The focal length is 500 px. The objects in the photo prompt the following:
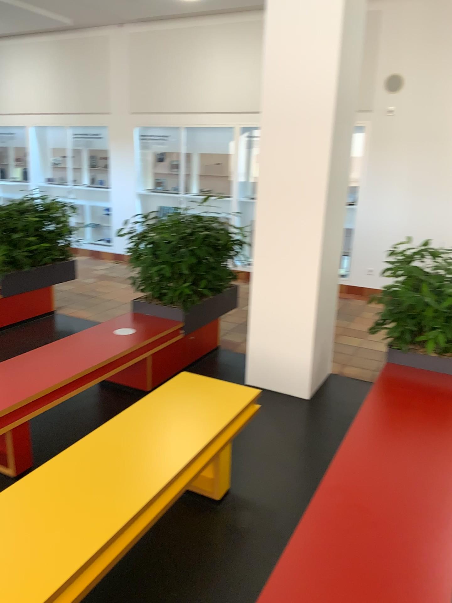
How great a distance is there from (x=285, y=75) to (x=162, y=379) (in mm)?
2290

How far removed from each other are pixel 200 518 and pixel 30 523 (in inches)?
36.3

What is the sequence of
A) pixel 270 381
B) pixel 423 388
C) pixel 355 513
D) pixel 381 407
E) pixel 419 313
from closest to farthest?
pixel 355 513, pixel 381 407, pixel 423 388, pixel 419 313, pixel 270 381

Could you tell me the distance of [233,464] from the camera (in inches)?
111

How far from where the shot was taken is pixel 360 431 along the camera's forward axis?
2.35 metres

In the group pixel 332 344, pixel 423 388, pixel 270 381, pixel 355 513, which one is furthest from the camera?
pixel 332 344

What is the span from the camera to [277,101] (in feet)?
10.7

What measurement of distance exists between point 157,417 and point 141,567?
0.63 metres

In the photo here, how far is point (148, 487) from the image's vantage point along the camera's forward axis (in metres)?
1.91

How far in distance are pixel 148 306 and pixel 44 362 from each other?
1178mm

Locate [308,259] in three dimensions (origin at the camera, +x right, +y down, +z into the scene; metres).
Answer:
(0.56, -0.24, 3.37)

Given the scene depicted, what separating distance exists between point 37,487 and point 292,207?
229cm

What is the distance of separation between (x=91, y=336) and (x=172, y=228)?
1035 mm

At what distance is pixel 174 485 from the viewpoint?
2.06m

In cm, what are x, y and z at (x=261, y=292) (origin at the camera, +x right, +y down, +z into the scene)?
(26, -2, 362)

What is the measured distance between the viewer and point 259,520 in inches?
93.3

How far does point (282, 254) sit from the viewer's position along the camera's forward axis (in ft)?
11.3

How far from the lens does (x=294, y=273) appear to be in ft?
11.3

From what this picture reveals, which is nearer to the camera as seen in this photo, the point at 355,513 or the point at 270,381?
the point at 355,513

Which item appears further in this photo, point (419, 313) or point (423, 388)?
point (419, 313)

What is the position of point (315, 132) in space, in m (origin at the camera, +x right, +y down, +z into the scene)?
(0.57, -1.03, 3.16)

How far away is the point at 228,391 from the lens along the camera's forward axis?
2.70 meters

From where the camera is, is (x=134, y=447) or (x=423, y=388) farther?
(x=423, y=388)
